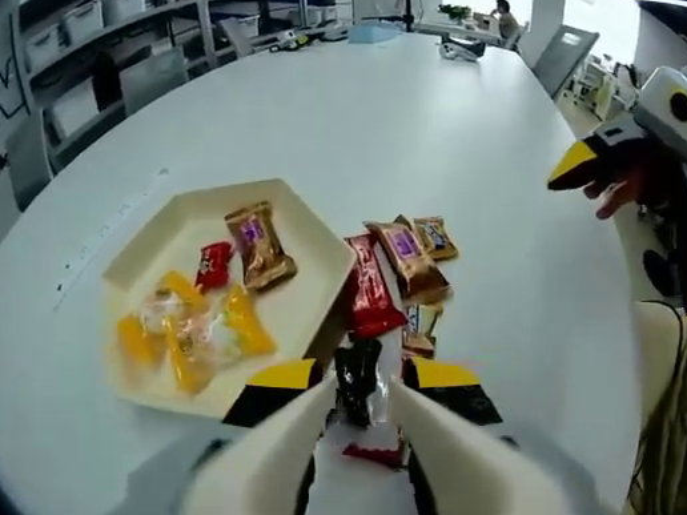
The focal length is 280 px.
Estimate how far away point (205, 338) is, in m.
0.143
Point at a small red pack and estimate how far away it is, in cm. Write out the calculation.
Pixel: (376, 314)
Edges: (346, 238), (382, 334)
Size in pixels = √((382 - 346)² + (334 - 238)²) = 103 px
Real size ≈ 6.5 cm
Distance = focal length × real size / size in pixels = 280 × 6.5 / 103 = 17.7 cm
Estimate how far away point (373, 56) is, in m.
0.759
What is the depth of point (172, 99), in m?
0.639
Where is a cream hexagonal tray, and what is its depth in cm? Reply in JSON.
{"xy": [189, 224], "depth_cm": 23.7}
